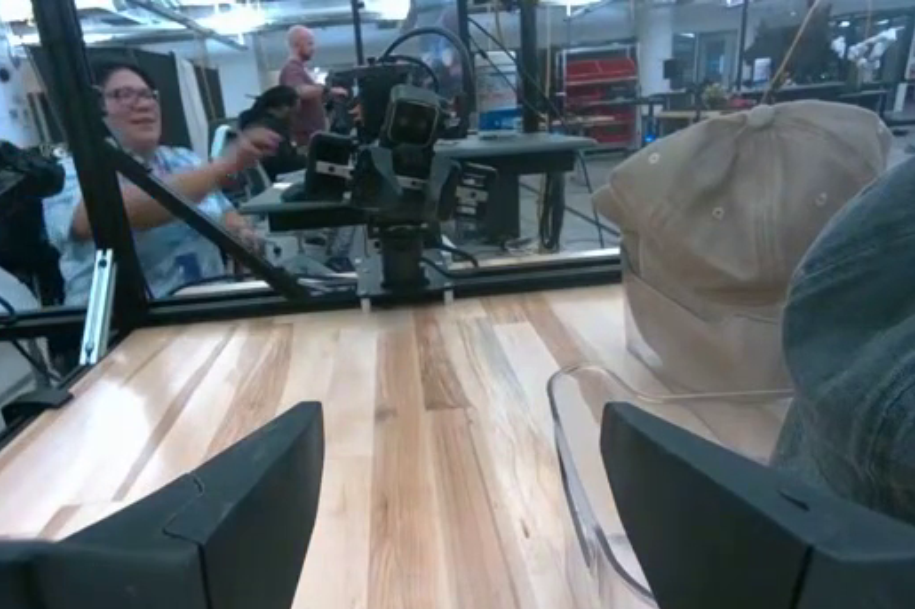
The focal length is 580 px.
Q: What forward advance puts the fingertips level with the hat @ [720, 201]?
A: For the fingertips to be even with the hat @ [720, 201], the arm must advance 0.340 meters.
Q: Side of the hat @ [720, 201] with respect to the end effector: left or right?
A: The lateral correction needed for the hat @ [720, 201] is to the right.
